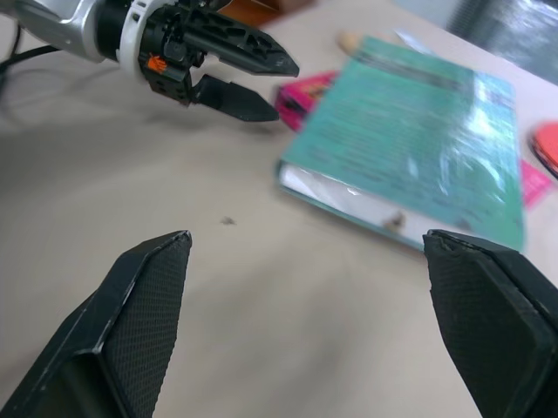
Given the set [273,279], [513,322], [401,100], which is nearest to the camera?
[513,322]

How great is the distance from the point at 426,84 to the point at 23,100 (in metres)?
0.340

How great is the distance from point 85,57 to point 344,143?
7.58 inches

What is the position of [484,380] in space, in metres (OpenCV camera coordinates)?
(0.043, 0.035, 0.069)

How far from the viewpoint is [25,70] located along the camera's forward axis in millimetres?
281

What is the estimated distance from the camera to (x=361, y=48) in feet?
1.118

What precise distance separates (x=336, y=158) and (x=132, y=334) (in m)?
0.199

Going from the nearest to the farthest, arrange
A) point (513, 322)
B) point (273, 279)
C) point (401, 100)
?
point (513, 322), point (273, 279), point (401, 100)

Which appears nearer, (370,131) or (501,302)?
(501,302)

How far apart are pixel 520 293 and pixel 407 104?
0.857 ft

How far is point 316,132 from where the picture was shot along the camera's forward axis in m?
0.256

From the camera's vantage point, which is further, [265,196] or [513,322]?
[265,196]

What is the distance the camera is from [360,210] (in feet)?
0.762

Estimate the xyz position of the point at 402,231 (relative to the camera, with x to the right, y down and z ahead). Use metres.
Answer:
(0.085, 0.015, 0.228)

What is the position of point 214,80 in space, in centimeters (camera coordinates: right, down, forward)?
(-4.6, -9.9, 26.7)

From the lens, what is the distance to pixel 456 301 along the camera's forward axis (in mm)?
81

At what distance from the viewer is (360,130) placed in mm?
265

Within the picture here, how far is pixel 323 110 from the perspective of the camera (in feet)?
0.901

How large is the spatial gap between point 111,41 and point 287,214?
0.165 m

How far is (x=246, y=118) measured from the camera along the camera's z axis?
26.8cm

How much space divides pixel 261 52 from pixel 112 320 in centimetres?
20.0

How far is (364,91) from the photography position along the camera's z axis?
0.299 metres

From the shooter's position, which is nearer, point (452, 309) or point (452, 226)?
point (452, 309)
